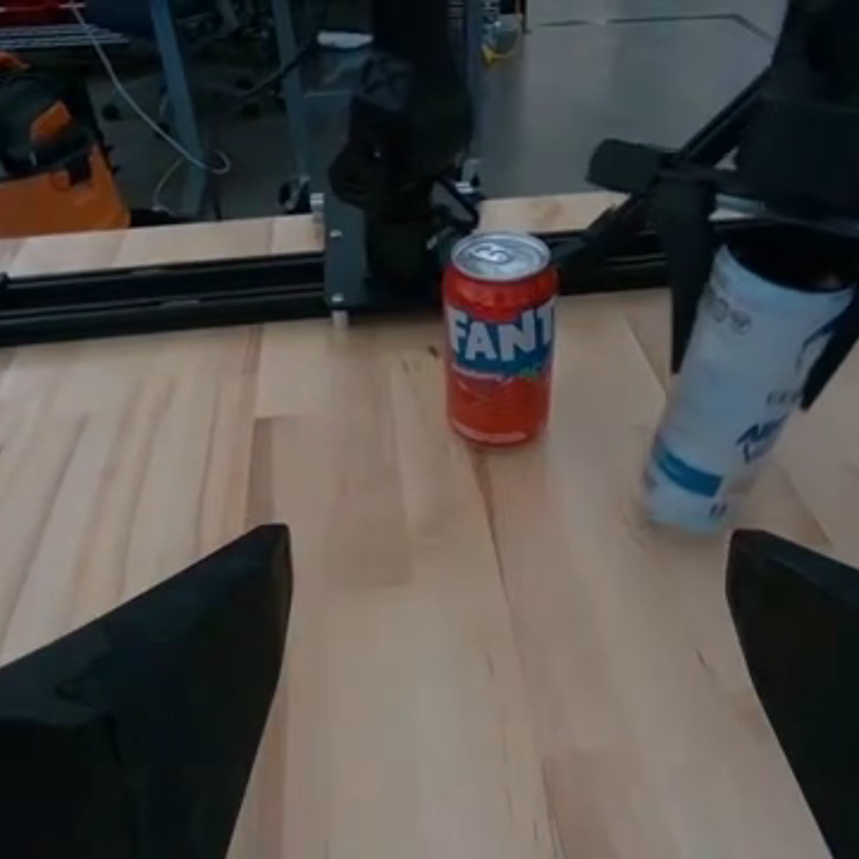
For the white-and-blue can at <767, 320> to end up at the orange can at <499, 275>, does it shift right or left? left
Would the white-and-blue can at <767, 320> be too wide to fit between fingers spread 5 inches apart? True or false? false
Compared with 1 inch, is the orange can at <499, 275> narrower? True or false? false
